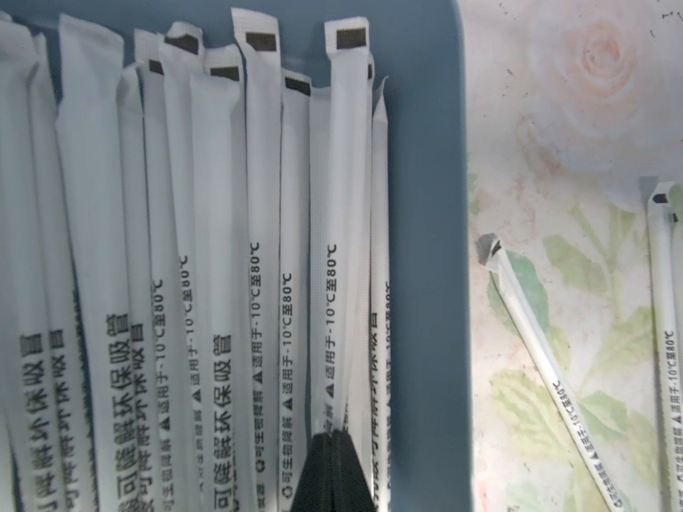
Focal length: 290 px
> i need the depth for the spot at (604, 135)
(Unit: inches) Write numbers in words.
six inches
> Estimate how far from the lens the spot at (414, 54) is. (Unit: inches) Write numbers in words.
four inches
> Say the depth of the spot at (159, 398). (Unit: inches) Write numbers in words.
four inches
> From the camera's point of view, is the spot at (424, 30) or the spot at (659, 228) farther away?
the spot at (659, 228)
